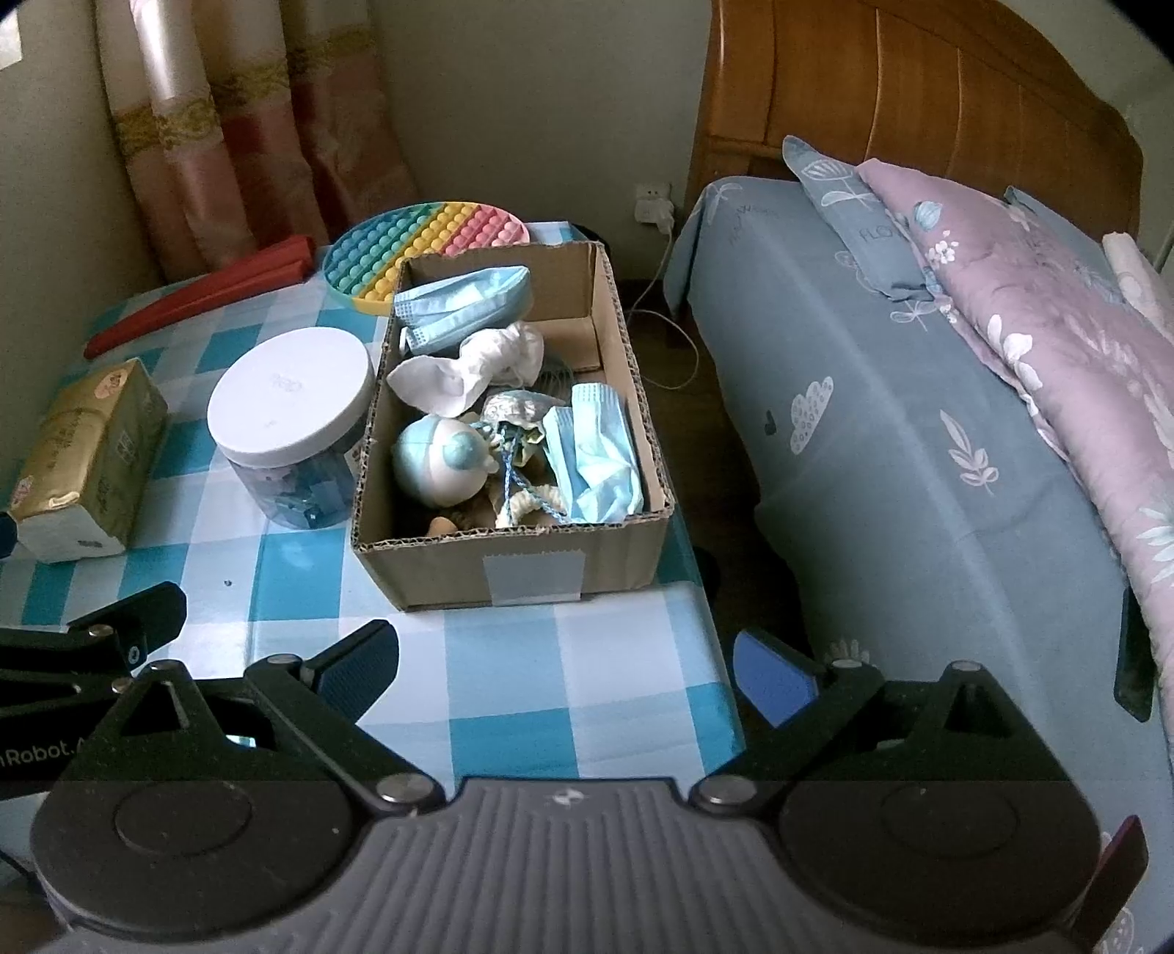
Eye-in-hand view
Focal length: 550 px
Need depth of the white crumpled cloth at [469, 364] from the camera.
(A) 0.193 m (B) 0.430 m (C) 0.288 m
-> (C) 0.288 m
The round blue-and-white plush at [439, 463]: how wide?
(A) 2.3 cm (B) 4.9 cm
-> (B) 4.9 cm
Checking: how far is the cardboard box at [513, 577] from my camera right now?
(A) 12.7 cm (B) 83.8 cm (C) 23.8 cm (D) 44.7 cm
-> (C) 23.8 cm
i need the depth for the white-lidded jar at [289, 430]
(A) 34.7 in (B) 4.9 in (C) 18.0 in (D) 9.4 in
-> (D) 9.4 in
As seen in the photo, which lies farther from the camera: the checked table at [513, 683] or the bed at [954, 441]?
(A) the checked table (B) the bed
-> (B) the bed
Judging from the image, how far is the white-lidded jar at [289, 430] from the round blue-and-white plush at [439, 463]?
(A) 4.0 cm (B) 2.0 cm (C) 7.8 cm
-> (C) 7.8 cm
